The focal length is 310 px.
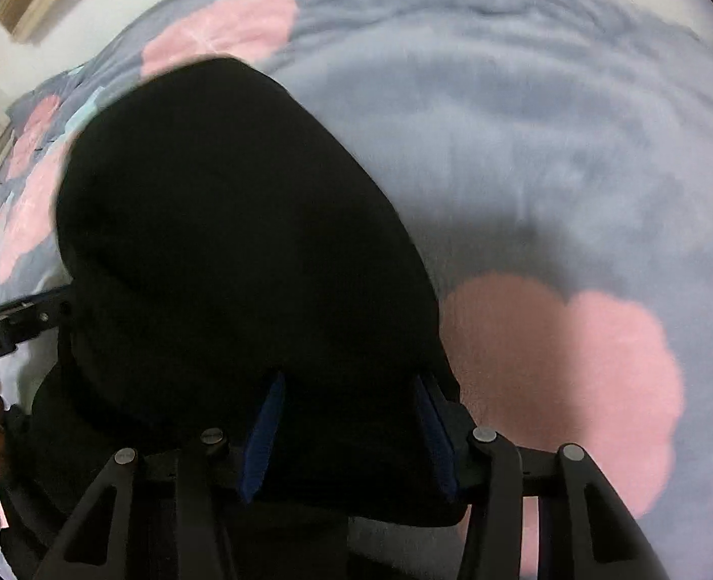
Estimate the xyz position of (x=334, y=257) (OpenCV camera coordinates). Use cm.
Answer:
(-0.8, -1.2, 11.6)

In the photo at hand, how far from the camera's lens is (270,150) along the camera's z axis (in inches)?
4.54

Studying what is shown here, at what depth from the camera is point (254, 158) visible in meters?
0.11

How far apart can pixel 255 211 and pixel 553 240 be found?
132 millimetres

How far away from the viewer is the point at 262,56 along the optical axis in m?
0.20

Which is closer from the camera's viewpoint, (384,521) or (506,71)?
(384,521)

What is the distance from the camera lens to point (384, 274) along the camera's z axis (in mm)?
117

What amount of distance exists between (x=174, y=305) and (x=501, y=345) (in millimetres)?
138

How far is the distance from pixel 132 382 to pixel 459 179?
180 mm

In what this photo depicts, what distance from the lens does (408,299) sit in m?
0.12

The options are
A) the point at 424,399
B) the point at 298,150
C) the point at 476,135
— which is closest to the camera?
the point at 424,399

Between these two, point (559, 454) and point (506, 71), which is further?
point (506, 71)

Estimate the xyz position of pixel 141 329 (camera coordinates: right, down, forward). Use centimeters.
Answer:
(-9.4, 1.7, 11.3)

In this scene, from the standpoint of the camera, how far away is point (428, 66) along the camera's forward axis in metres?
0.16

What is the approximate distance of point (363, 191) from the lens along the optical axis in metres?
0.12

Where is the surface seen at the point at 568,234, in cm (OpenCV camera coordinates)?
(10.2, -2.7, 12.3)

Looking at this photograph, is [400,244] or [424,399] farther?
[400,244]

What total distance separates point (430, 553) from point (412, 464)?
0.151 feet

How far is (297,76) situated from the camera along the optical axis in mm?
184

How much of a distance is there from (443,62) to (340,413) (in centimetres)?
21.3

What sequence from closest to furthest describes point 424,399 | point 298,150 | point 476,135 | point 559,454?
point 559,454 < point 424,399 < point 298,150 < point 476,135

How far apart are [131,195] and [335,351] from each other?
11.6 centimetres

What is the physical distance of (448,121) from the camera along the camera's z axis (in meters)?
0.15
